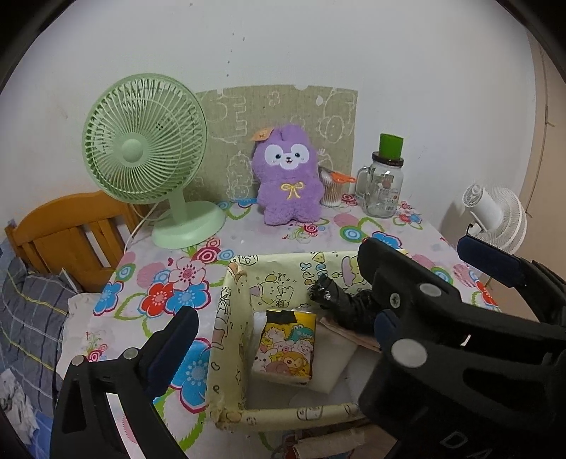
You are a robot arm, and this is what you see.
| the cartoon pack at 285,348 z-depth | 0.176 m. |
| the yellow box at 226,318 distance to camera | 0.163 m. |
| the purple plush at 288,177 depth (from camera) | 0.403 m. |
